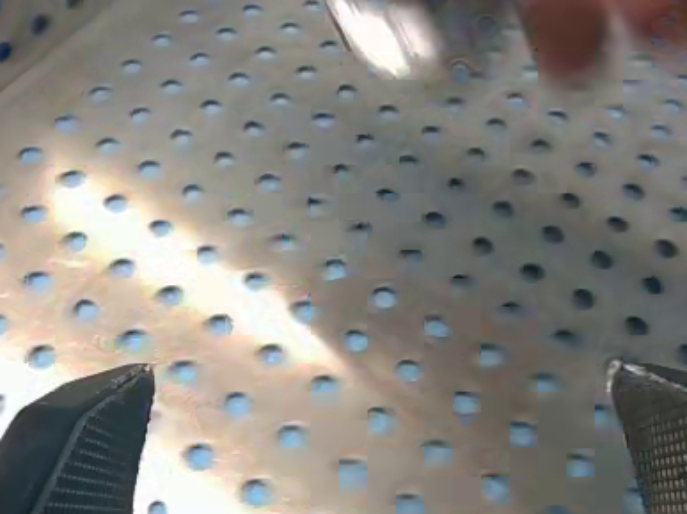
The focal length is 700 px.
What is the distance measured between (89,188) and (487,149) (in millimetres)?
119

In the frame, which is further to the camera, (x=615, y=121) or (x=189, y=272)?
(x=615, y=121)

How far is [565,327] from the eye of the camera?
0.190m

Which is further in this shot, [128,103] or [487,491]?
[128,103]

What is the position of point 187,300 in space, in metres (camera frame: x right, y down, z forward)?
(-0.041, 0.011, 0.179)

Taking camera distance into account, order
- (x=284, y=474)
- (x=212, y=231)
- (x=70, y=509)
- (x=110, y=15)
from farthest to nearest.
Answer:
(x=110, y=15)
(x=212, y=231)
(x=284, y=474)
(x=70, y=509)

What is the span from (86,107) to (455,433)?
142mm

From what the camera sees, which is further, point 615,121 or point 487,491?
point 615,121

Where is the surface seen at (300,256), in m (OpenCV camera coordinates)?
(-0.012, 0.000, 0.191)

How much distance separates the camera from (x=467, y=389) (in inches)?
6.93

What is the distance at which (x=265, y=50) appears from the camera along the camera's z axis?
0.769 ft

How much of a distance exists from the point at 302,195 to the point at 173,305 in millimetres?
50

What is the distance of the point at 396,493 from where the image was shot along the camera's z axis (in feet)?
0.521

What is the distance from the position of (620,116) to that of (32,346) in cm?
19.5

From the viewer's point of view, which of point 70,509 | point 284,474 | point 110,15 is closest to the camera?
point 70,509

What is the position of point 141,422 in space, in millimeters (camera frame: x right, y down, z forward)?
(-27, 22, 90)

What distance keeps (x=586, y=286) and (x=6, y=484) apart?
0.167m

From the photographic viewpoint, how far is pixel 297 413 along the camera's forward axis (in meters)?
0.166

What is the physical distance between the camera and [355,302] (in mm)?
186

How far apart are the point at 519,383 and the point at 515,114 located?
95mm

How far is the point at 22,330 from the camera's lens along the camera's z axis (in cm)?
16.7

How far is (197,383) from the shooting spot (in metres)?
0.167

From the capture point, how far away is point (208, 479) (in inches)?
6.10
